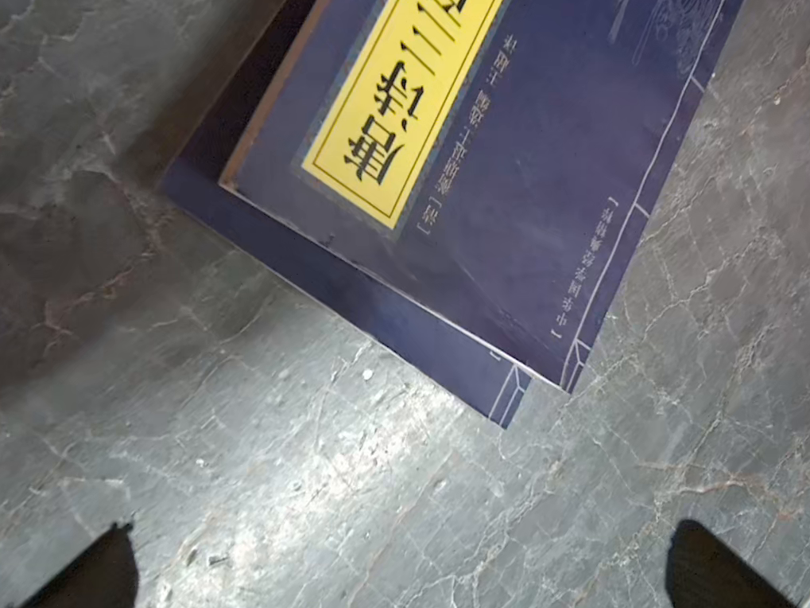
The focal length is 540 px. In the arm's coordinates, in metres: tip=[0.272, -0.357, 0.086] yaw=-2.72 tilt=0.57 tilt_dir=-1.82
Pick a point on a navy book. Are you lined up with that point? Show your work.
Navy book: at (469, 123)
Where the gripper would land: (305, 419)
Error right in the image: about 0.041 m
Error up in the image: about 0.082 m
Image right, in the arm's axes = (cos(yaw), sin(yaw)) = (cos(-2.72), sin(-2.72)) = (-0.912, -0.409)
Image up, in the arm's axes = (-sin(yaw), cos(yaw)) = (0.409, -0.912)
Move = error right * image right + error up * image up = 0.041 * (-0.912, -0.409) + 0.082 * (0.409, -0.912) = (-0.004, -0.092) m
Target = tip + move = (0.272, -0.357) + (-0.004, -0.092) = (0.268, -0.449) m
Distance to move = sqrt((-0.004)^2 + (-0.092)^2) = 0.092 m
Lined up (within 0.02 m)? 0.092 >= 0.02, so no
